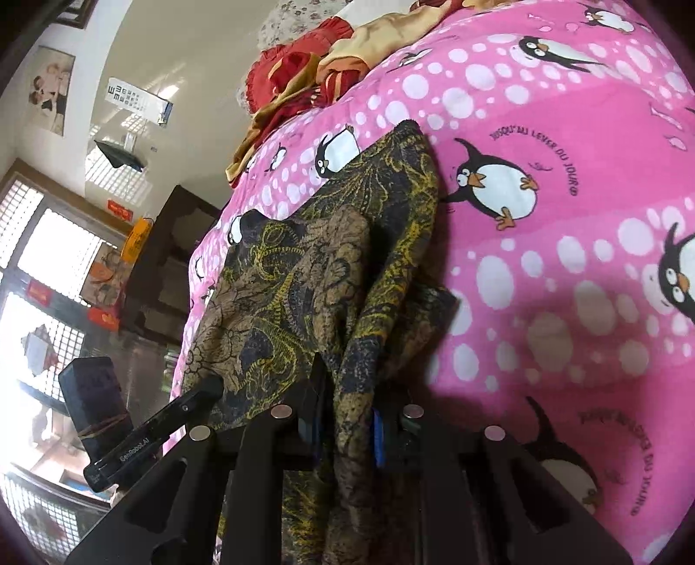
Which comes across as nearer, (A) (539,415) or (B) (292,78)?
(A) (539,415)

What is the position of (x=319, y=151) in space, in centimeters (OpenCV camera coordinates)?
(-2.5, -12.1, 20.9)

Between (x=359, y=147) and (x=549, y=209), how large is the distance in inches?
5.59

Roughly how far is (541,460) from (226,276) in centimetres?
25.8

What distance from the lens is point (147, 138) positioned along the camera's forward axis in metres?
1.076

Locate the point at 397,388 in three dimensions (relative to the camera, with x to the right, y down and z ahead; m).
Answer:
(0.019, 0.037, 0.097)

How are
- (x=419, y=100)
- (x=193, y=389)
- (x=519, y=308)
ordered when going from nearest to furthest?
(x=519, y=308) → (x=419, y=100) → (x=193, y=389)

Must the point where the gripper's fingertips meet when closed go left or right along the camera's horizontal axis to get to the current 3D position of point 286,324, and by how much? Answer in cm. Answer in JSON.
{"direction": "left", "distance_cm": 3.9}

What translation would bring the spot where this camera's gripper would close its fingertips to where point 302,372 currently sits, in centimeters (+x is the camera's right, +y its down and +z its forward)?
(-2.5, 0.5, 0.4)

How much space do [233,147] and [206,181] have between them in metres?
0.370

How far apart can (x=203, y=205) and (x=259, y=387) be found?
185.3 centimetres

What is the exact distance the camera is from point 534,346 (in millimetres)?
84

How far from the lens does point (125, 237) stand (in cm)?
175.9

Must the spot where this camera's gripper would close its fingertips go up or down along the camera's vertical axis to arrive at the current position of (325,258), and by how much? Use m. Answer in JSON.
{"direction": "up", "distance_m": 0.055}

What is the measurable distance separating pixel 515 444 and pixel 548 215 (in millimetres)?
92

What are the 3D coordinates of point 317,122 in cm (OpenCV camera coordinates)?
(-3.1, -16.9, 22.8)

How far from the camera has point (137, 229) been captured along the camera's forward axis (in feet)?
4.142

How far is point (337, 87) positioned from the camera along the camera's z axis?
23.5 cm

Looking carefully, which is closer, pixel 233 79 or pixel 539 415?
pixel 539 415

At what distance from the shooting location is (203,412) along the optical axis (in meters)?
0.173

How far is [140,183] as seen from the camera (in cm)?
138.7

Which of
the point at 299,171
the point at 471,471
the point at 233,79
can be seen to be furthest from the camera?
the point at 233,79

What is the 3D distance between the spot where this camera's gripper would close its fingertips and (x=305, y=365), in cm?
2.4

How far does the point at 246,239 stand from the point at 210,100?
50.54 inches

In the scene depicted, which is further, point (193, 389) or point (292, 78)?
point (292, 78)

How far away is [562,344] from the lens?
0.247ft

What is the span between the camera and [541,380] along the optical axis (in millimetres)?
78
